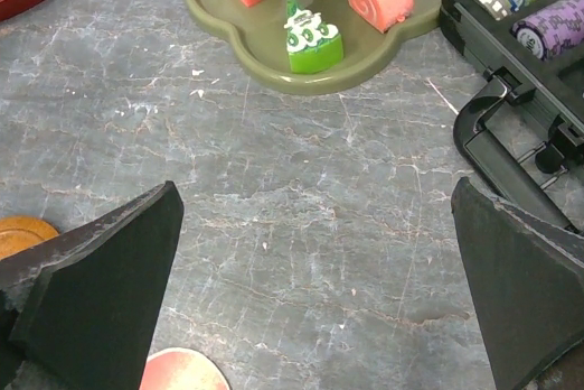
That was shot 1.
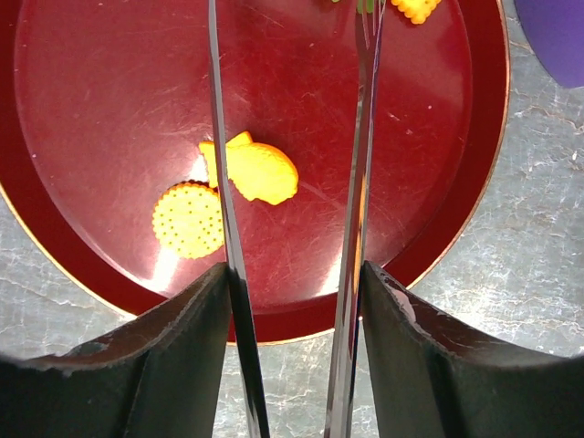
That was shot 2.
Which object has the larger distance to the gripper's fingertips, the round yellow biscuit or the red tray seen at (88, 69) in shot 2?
The red tray
